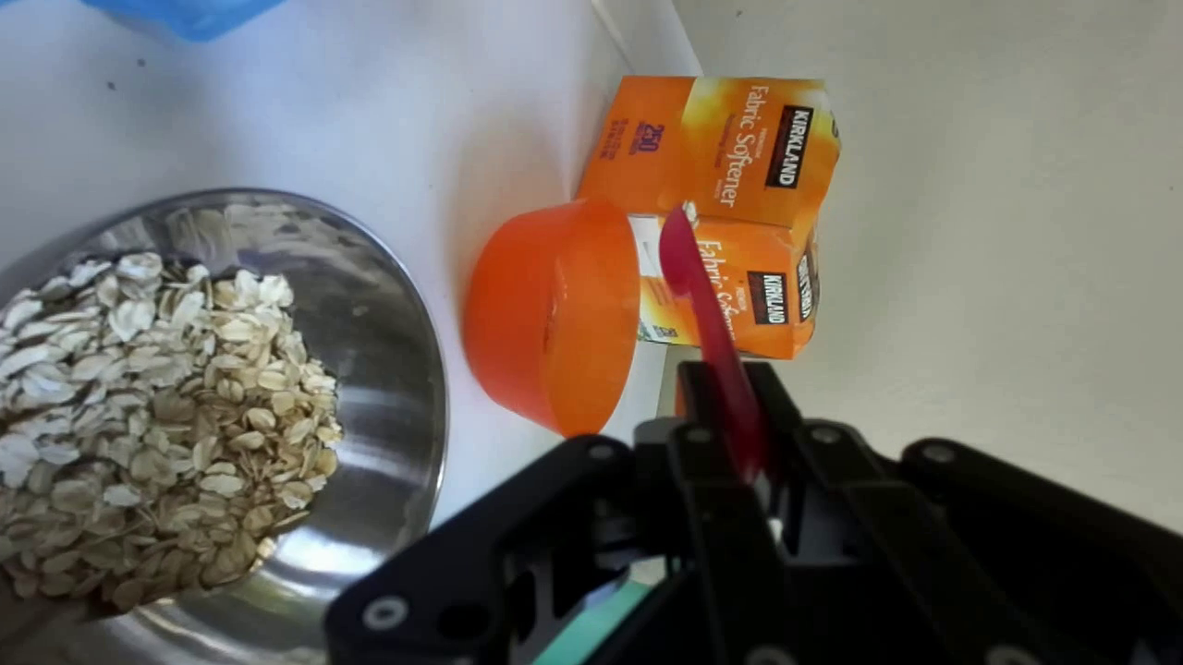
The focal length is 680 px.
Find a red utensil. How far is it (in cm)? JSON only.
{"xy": [737, 395], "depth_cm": 14.7}
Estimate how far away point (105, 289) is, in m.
0.153
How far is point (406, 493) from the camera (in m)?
0.200
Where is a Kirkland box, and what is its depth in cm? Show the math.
Position in the image: (721, 144)
Endpoints: (580, 190), (816, 222)
Size in the image = sqrt((816 - 580)^2 + (222 - 190)^2) = 238 px
Physical size: about 13.3 cm
Distance from the camera = focal length * physical size / size in the image = 680 * 13.3 / 238 = 38.0 cm
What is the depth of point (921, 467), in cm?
11.6
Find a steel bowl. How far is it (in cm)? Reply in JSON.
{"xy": [248, 622], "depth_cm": 18.0}
